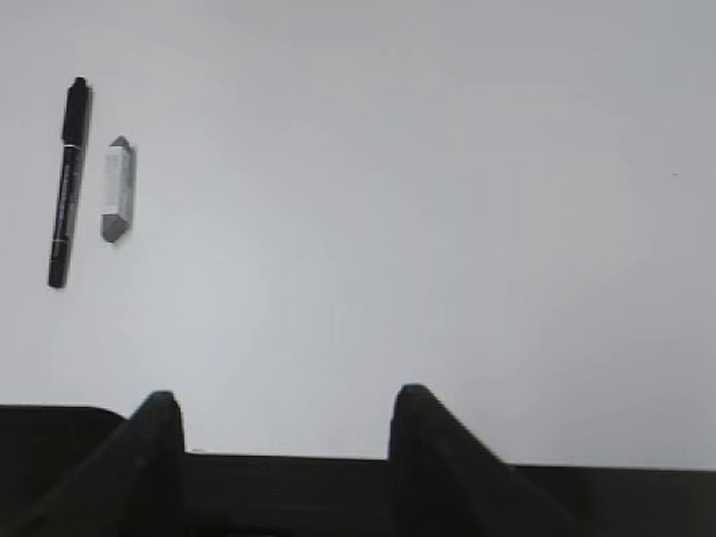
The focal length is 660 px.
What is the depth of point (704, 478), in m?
0.334
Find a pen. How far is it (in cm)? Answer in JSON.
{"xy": [79, 94], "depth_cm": 42.1}
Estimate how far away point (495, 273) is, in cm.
36.5
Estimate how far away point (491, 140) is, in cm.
38.7
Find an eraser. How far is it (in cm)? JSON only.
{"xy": [118, 162], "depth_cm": 39.7}
